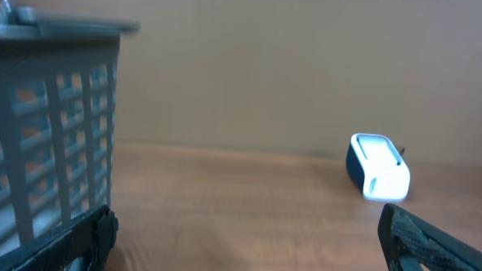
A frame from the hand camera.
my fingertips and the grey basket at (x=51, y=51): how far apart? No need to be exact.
around 0.15 m
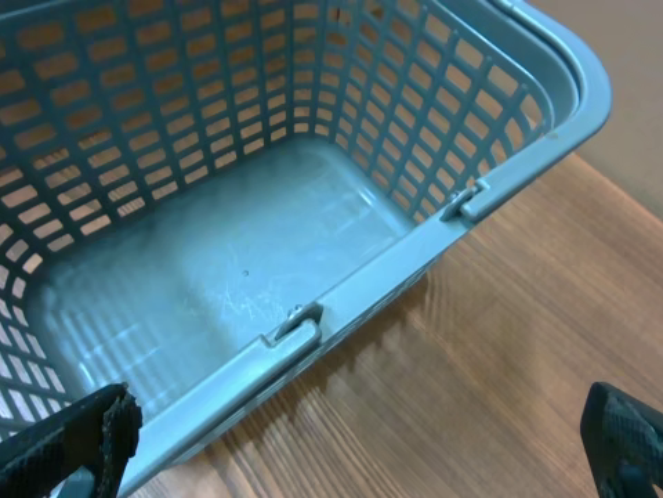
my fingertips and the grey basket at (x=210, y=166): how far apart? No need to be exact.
around 0.44 m
